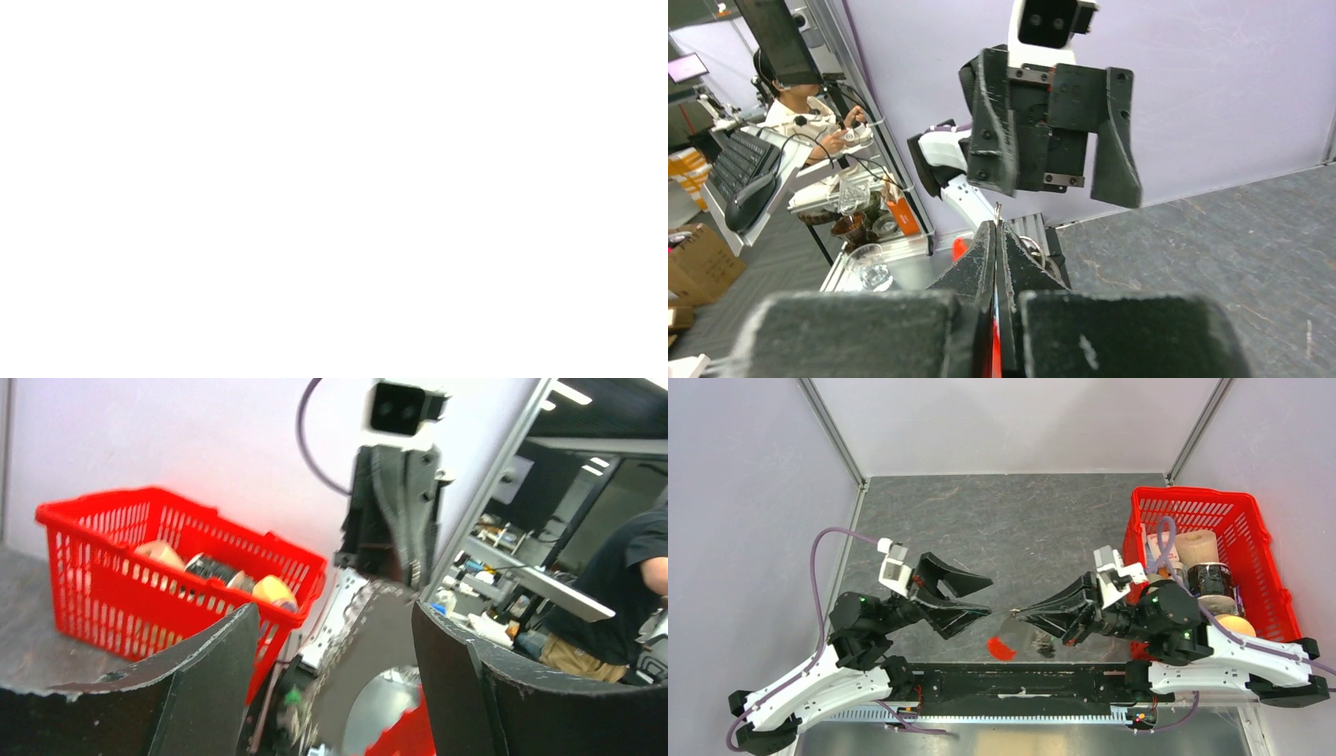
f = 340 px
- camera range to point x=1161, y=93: 74 cm
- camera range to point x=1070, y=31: 27 cm
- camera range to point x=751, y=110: 376 cm
